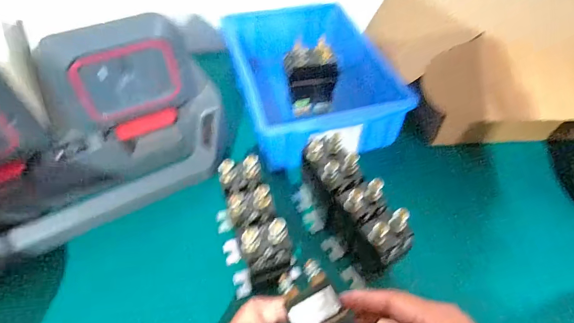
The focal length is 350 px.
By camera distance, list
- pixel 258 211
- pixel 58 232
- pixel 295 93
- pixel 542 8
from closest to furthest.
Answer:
pixel 258 211 → pixel 58 232 → pixel 295 93 → pixel 542 8

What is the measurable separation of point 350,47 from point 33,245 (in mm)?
410

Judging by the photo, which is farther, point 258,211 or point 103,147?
point 103,147

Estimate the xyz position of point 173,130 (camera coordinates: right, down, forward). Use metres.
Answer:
(-0.116, -0.032, 0.372)

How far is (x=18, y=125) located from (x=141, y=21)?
0.130 m

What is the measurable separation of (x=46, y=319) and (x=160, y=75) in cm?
22.7

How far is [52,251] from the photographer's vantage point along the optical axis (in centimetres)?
31.9

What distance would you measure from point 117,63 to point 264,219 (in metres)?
0.175

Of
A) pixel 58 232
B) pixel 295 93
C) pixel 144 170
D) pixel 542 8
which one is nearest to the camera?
pixel 58 232

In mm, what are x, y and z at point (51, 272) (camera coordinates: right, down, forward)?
(-203, 96, 316)

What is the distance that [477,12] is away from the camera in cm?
72.7

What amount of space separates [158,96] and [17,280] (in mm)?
190

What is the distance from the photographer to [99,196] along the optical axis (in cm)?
34.8

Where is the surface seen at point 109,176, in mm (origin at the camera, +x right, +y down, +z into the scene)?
(-171, 15, 351)

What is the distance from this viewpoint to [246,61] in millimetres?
502

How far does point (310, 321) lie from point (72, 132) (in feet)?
0.871

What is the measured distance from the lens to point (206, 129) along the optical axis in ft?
1.200

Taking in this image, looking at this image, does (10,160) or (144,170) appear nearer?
(10,160)

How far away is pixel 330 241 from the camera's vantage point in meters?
0.343

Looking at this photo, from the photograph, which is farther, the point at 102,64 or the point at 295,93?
the point at 295,93

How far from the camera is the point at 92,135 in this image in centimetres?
33.7

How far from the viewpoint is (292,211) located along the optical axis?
0.376 m

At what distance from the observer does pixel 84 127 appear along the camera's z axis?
33.1 centimetres
